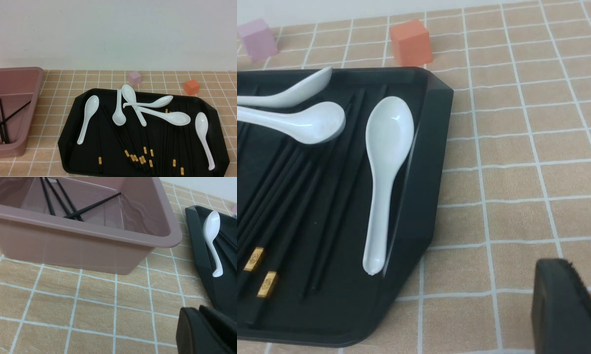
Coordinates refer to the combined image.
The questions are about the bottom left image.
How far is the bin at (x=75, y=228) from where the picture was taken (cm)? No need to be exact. 20 cm.
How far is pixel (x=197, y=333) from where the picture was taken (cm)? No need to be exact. 9 cm.
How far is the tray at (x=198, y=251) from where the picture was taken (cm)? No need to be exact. 35 cm.
